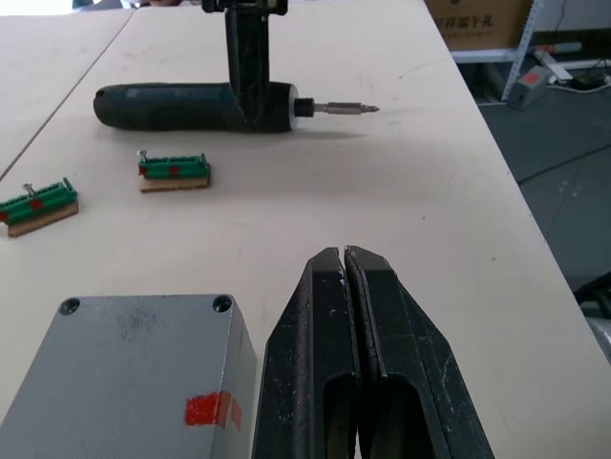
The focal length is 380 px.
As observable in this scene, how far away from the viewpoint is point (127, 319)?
144 millimetres

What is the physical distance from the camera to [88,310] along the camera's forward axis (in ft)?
0.484

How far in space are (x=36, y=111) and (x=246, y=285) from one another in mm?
295

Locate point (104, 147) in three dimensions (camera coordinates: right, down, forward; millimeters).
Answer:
(-166, -66, 309)

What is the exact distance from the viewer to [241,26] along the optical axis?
9.74 inches

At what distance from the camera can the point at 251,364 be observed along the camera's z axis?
0.174 meters

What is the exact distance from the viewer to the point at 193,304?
0.148 metres

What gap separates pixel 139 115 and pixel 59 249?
0.410 ft

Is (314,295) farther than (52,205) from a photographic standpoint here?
No

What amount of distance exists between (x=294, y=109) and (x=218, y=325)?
20.3cm

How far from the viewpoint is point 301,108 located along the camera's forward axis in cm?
29.4

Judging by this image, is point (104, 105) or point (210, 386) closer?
point (210, 386)

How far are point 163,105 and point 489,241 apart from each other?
25.9cm

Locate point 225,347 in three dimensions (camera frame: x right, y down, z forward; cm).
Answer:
(-2.8, 4.3, 13.5)

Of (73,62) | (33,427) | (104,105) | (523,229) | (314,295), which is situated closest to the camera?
(314,295)

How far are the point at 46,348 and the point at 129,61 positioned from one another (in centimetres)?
37.3

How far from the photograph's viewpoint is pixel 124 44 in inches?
17.53

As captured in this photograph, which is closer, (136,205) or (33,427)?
(33,427)

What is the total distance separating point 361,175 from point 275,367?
0.228 m

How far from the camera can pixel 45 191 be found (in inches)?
9.95

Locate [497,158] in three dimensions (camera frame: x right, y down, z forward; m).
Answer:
(0.148, -0.053, 0.284)

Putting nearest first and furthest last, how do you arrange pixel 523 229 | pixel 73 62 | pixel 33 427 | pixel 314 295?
pixel 314 295 < pixel 33 427 < pixel 523 229 < pixel 73 62

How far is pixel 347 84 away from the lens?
0.362 meters
